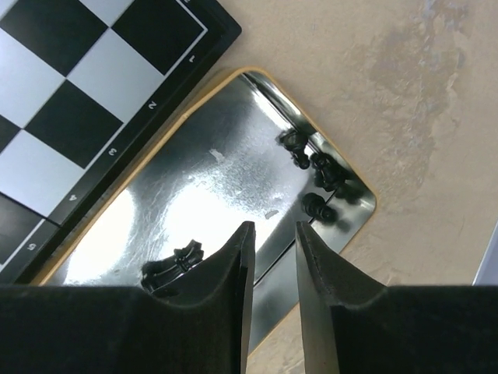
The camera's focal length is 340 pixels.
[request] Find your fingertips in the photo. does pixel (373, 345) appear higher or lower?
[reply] lower
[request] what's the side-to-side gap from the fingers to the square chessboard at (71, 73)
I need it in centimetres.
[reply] 9.5 cm to the left
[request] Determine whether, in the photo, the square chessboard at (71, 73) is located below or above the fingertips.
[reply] above
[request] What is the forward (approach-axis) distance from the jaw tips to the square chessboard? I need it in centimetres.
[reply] about 6.0 cm
